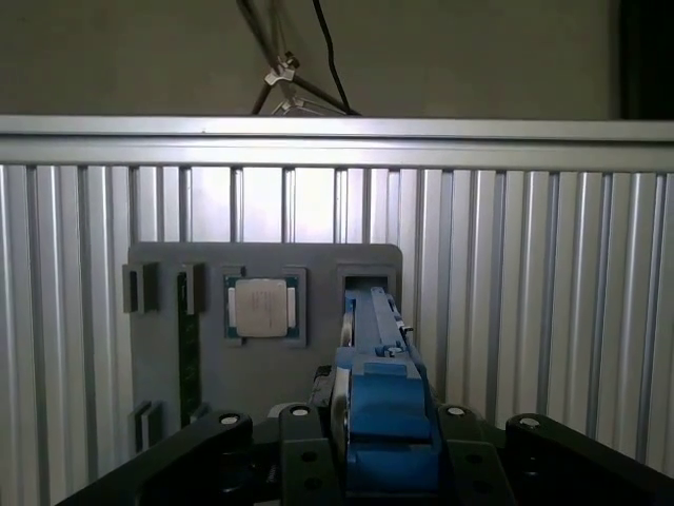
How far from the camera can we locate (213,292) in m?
0.306

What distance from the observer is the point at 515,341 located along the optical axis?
1.036ft

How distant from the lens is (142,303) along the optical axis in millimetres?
287

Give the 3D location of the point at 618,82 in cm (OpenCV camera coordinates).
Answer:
(71.6, -44.1, 104.4)

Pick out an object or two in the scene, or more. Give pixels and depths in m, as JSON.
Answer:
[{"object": "blue rail", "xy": [383, 422], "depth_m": 0.097}]

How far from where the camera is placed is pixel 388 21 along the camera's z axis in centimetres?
103.5

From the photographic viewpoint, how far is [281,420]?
0.323 ft

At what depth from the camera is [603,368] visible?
0.316 m

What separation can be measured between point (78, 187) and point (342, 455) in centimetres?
31.0

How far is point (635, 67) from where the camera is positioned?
3.299ft

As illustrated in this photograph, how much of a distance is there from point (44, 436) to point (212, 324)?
0.172 metres

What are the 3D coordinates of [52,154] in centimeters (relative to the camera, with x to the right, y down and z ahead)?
(-21.8, -7.7, 31.0)

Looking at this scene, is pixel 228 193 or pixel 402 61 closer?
pixel 228 193

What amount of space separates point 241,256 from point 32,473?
0.817ft

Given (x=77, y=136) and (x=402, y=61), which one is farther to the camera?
(x=402, y=61)

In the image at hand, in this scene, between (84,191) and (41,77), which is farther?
(41,77)

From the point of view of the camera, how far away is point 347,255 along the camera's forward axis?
30.5 centimetres

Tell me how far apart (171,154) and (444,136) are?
20.5cm
